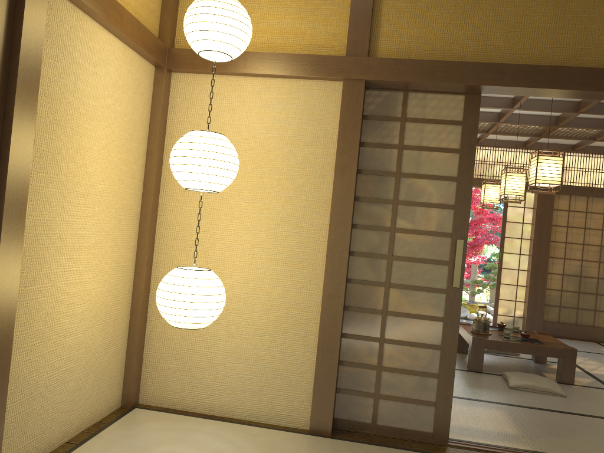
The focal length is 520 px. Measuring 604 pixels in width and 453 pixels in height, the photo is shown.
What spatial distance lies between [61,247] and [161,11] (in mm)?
1746

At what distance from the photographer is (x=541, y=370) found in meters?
5.63

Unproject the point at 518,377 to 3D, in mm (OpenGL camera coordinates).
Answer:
(2026, -1409, -4890)

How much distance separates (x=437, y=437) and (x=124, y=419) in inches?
76.7

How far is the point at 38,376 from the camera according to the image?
2.52m

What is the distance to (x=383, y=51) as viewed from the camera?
331cm

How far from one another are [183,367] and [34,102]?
193cm

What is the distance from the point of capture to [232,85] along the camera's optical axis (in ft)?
11.3

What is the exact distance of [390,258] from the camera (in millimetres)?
3390

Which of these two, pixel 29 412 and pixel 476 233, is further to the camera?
pixel 476 233

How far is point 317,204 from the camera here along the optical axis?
3.35 metres

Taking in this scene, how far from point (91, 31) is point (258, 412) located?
244 centimetres

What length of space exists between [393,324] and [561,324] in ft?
19.3

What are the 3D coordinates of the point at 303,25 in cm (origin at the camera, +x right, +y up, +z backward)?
(1, 130, -339)

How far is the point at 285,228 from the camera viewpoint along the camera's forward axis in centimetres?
337

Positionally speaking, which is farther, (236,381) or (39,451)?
(236,381)

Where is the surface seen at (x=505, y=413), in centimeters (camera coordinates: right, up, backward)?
(156, -144, -402)

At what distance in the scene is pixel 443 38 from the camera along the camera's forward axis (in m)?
3.25

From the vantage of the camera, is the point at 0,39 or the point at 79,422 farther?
the point at 79,422

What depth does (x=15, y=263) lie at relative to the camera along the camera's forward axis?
222 centimetres

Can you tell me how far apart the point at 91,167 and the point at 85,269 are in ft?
1.83

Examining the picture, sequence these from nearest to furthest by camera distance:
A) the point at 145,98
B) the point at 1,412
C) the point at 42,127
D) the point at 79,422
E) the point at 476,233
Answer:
1. the point at 1,412
2. the point at 42,127
3. the point at 79,422
4. the point at 145,98
5. the point at 476,233

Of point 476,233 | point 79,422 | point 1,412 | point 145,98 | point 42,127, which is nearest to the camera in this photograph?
point 1,412
